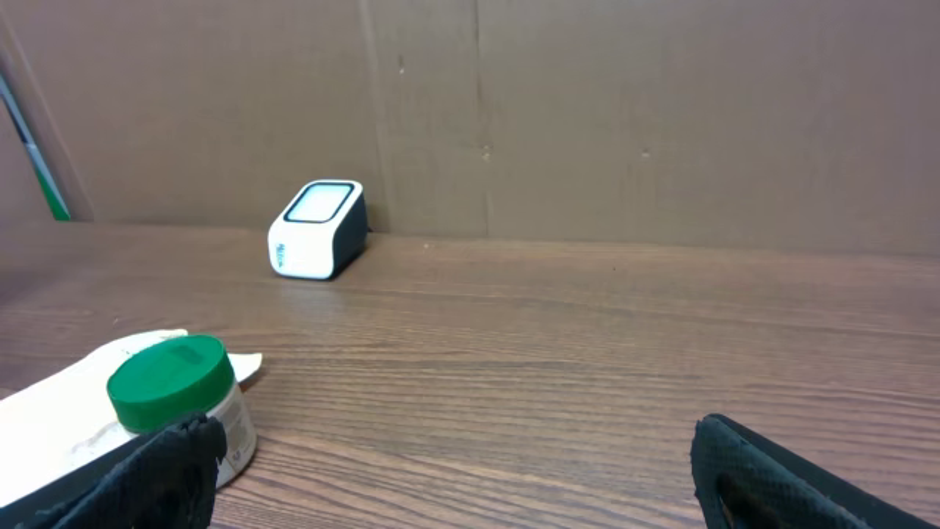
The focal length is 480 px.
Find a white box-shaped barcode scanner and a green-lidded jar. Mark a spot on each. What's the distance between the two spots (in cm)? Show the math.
White box-shaped barcode scanner: pixel (317, 232), depth ~ 55.3 cm
Green-lidded jar: pixel (171, 382), depth ~ 27.8 cm
Gap in the image plane ~ 10.5 cm
Depth gap = 55.3 - 27.8 = 27.5 cm
Total distance = sqrt(gap in the image plane**2 + depth gap**2) = sqrt(10.5**2 + 27.5**2) = 29.4 cm
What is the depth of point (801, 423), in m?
0.325
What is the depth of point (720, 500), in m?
0.086
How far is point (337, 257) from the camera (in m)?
0.566
